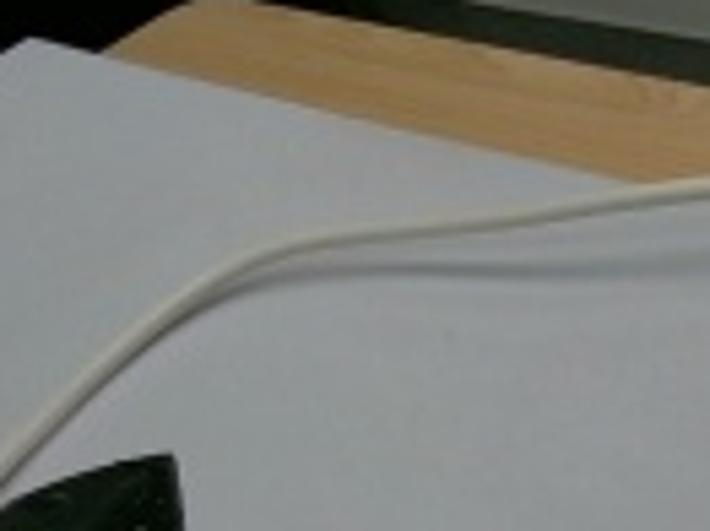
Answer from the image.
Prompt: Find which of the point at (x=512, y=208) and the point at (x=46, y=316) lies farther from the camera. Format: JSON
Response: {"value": "point at (x=46, y=316)"}

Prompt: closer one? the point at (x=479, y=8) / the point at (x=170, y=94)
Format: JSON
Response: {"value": "point at (x=170, y=94)"}

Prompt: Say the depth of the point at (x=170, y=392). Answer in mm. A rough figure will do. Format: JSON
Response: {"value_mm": 371}

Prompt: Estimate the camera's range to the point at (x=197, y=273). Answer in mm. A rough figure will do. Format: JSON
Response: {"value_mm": 419}

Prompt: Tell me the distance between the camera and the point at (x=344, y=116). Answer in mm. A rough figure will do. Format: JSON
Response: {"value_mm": 520}

